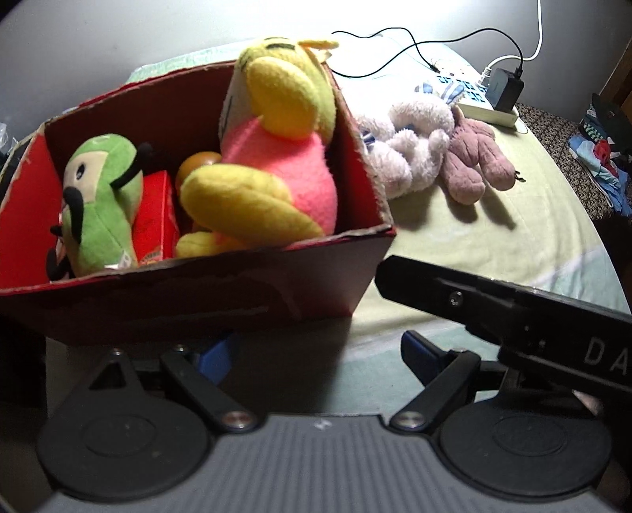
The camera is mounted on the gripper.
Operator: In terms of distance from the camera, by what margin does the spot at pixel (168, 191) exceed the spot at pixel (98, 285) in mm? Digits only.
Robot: 131
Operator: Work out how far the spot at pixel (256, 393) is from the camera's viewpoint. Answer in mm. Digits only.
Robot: 209
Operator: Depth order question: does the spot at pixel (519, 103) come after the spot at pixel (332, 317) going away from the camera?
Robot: yes
